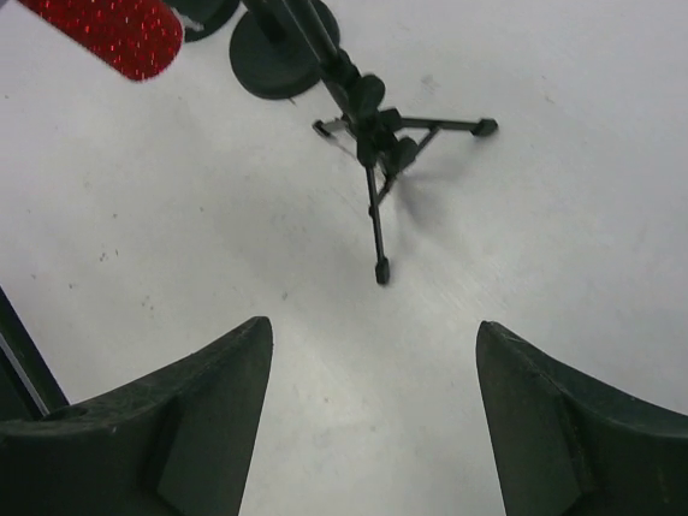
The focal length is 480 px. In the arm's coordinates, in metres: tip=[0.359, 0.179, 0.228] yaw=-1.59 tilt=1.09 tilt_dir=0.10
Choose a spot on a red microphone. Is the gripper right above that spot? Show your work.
Red microphone: at (122, 22)
Where the gripper would land: (442, 355)
Offset right in the picture ≈ -0.116 m
Offset up in the picture ≈ 0.136 m
Picture right, in the arm's axes = (cos(yaw), sin(yaw)) = (cos(-1.59), sin(-1.59)) = (-0.019, -1.000)
Picture up, in the arm's axes = (-sin(yaw), cos(yaw)) = (1.000, -0.019)
Move = offset right · picture right + offset up · picture up = -0.116 · (-0.019, -1.000) + 0.136 · (1.000, -0.019) = (0.138, 0.113) m
Goal = tip + move = (0.359, 0.179) + (0.138, 0.113) = (0.497, 0.292) m
Distance to move = √(0.138² + 0.113²) = 0.178 m
Lined up (within 0.02 m)? 0.178 ≥ 0.02, so no
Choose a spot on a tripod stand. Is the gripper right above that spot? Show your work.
Tripod stand: at (359, 94)
Where the gripper would land: (442, 355)
Offset right in the picture ≈ -0.026 m
Offset up in the picture ≈ 0.130 m
Picture right, in the arm's axes = (cos(yaw), sin(yaw)) = (cos(-1.59), sin(-1.59)) = (-0.019, -1.000)
Picture up, in the arm's axes = (-sin(yaw), cos(yaw)) = (1.000, -0.019)
Move = offset right · picture right + offset up · picture up = -0.026 · (-0.019, -1.000) + 0.130 · (1.000, -0.019) = (0.130, 0.024) m
Goal = tip + move = (0.359, 0.179) + (0.130, 0.024) = (0.489, 0.203) m
Distance to move = √(0.130² + 0.024²) = 0.132 m
Lined up (within 0.02 m)? 0.132 ≥ 0.02, so no
